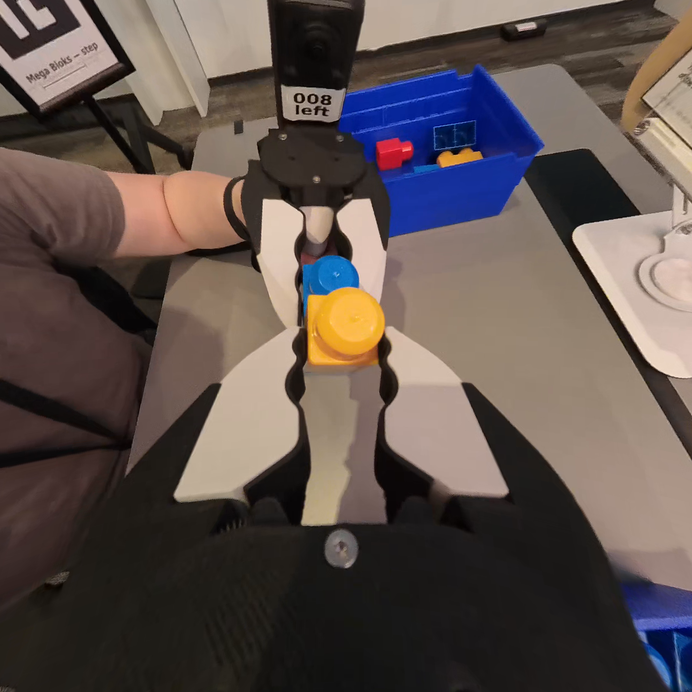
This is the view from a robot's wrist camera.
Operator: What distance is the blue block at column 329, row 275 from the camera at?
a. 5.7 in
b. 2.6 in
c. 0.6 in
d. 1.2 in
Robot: a. 5.7 in
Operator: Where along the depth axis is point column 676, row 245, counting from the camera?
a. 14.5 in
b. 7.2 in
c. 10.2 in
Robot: a. 14.5 in
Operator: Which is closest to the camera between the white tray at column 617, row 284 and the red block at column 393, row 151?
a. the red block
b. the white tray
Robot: b. the white tray
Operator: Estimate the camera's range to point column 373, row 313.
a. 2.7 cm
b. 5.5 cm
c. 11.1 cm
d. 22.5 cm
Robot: c. 11.1 cm
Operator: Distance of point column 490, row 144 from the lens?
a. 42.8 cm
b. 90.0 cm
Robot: a. 42.8 cm
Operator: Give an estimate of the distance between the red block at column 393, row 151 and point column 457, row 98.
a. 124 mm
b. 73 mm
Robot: a. 124 mm
